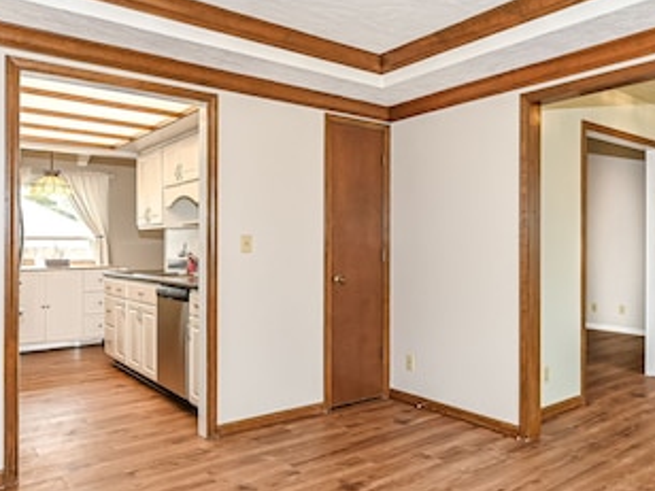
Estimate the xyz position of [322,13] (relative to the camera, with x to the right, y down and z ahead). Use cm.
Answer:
(0, -129, 312)

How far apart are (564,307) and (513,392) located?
934mm

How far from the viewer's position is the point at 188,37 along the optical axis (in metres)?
3.16

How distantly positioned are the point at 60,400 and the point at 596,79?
465 cm

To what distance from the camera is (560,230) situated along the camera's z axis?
4104 millimetres

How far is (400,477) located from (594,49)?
2638mm

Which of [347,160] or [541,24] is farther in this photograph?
[347,160]

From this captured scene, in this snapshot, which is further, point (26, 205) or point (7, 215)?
point (26, 205)

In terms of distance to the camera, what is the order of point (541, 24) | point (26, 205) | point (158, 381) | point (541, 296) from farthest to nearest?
point (26, 205) → point (158, 381) → point (541, 296) → point (541, 24)

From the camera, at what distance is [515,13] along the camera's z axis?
2.87 metres

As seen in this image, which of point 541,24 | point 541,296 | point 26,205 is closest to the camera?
point 541,24

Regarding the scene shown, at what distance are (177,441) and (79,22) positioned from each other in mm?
2512

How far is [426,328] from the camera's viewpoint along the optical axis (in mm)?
4273

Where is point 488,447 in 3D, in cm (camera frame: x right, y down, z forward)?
(103, 127, 340)

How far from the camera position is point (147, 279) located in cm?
541

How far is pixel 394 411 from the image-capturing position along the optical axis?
4246 millimetres

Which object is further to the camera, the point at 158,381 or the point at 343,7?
the point at 158,381

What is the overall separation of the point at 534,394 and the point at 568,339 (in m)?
0.85

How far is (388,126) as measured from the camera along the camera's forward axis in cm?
462

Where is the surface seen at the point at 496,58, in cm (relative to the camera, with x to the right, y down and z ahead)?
(105, -114, 325)

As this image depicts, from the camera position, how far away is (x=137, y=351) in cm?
547

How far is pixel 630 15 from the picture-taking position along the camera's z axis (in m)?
2.51

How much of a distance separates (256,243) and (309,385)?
1133 millimetres
